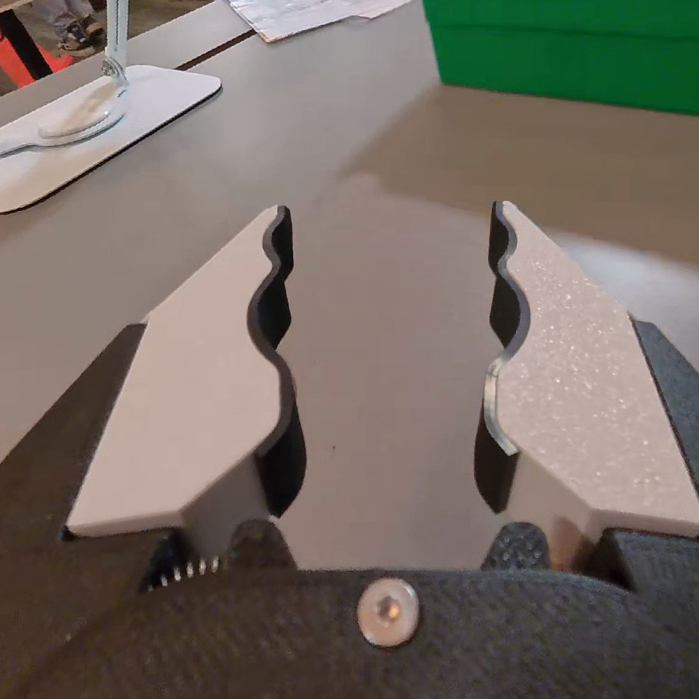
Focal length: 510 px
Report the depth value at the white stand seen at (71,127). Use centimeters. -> 43.8 cm
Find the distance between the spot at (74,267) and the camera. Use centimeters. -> 32.9 cm
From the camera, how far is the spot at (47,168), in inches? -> 16.4 in
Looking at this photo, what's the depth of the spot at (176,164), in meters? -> 0.386 m
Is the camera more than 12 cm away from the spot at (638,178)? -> yes
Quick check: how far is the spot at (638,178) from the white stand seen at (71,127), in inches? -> 17.7 in
